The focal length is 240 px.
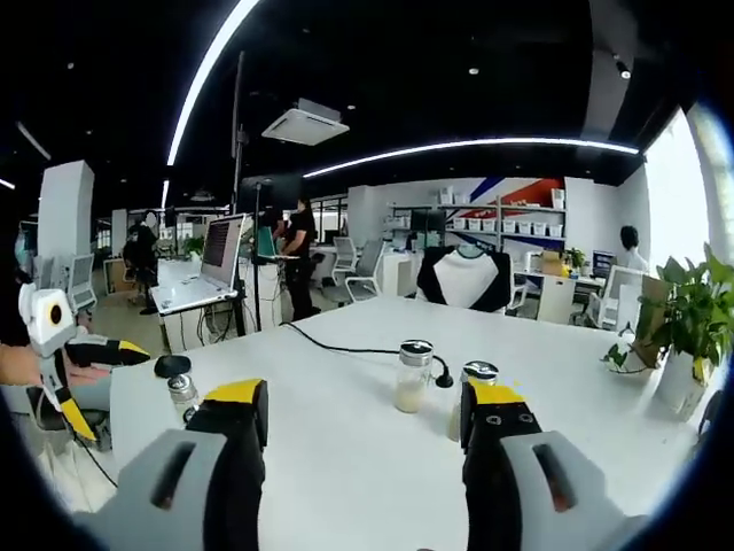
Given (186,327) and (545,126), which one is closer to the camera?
(186,327)

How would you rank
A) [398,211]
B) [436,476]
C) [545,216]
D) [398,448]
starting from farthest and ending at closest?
[398,211]
[545,216]
[398,448]
[436,476]

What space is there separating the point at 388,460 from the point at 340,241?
3.75 m

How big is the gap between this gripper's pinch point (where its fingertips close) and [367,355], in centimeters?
47.1

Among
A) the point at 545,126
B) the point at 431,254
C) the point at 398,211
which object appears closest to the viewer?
the point at 431,254

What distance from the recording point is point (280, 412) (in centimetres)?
34.5

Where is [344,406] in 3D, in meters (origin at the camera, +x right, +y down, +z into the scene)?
(-0.034, 0.231, 0.376)

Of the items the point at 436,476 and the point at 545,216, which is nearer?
the point at 436,476

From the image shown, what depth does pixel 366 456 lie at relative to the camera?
0.26 m

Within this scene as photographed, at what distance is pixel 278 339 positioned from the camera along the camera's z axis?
64.0cm

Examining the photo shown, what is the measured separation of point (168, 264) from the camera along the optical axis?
217.9 cm

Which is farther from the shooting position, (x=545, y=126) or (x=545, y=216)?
(x=545, y=216)

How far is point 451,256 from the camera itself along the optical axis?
3.732 ft

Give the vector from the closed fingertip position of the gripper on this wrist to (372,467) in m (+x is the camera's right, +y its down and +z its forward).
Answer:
(-0.001, 0.199, 0.115)

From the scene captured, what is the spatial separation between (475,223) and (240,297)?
4782 millimetres

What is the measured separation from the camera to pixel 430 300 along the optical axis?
1.13m

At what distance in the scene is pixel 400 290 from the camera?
382.7cm

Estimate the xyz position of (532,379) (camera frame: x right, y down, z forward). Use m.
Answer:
(0.378, 0.235, 0.407)

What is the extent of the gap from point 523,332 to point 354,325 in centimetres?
58.0

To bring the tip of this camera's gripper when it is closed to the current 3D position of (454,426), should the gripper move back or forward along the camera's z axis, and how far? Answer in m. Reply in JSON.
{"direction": "forward", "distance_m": 0.155}

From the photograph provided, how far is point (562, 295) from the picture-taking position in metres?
1.87

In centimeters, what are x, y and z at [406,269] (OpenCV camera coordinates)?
(69.0, -8.7, 389.2)

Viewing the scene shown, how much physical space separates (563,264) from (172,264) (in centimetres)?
444.2

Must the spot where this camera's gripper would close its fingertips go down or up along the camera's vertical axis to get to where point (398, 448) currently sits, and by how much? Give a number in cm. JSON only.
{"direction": "down", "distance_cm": 19.4}

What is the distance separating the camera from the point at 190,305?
53.4cm

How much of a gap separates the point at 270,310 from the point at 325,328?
56.71 inches

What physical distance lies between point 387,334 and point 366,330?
0.234 feet
